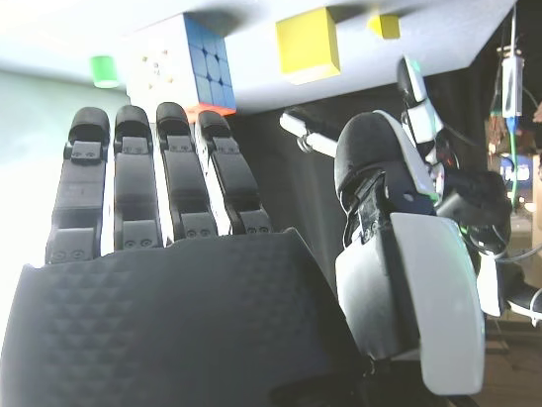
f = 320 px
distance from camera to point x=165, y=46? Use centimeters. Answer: Estimated at 34.7 centimeters.
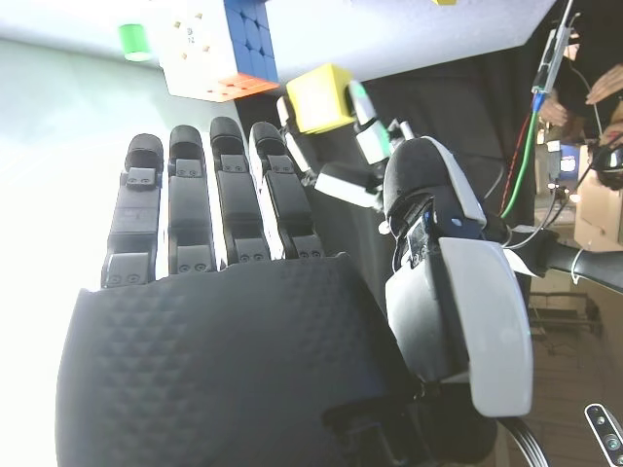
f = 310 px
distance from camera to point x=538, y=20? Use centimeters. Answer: Estimated at 50.5 centimeters.
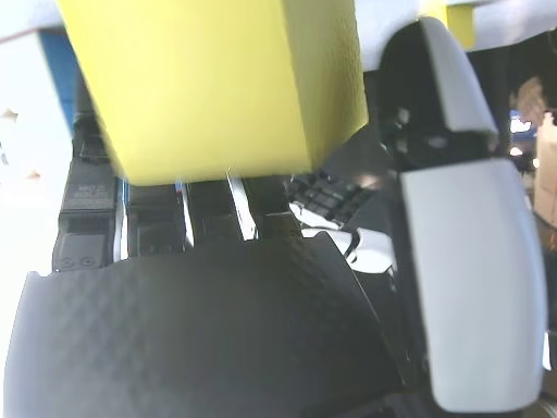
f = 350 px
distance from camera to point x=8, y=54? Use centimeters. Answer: Estimated at 16.7 centimeters.
